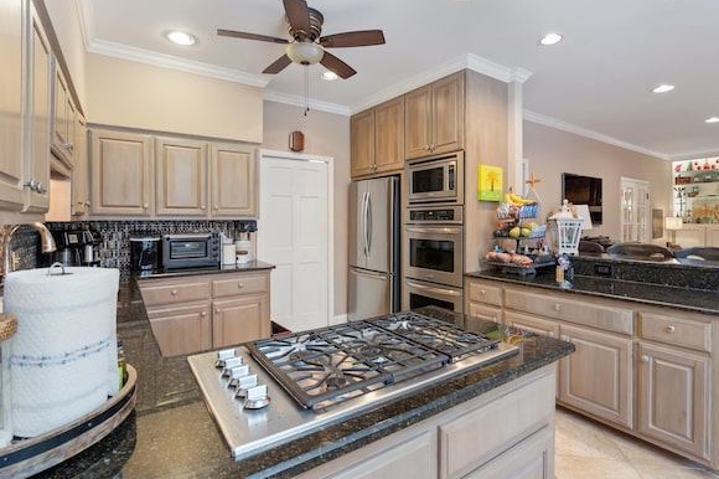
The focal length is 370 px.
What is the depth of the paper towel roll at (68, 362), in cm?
67.0
